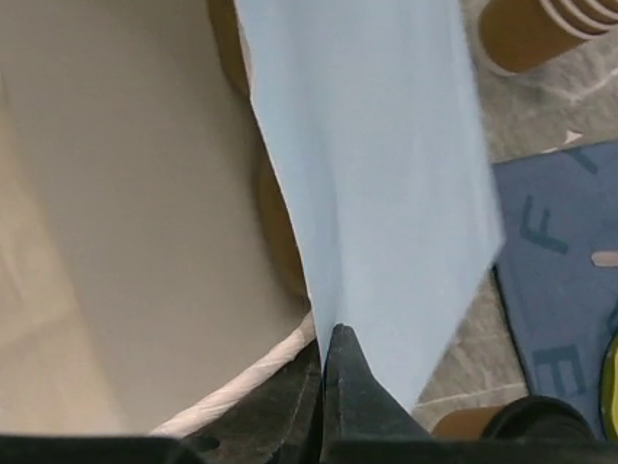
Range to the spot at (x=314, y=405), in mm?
93 millimetres

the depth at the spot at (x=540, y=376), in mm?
439 millimetres

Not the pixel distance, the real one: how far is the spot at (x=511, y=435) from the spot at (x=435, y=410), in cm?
10.1 centimetres

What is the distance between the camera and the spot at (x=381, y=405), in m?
0.090 metres

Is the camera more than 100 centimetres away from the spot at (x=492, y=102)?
no

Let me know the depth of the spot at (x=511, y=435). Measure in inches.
12.1 inches

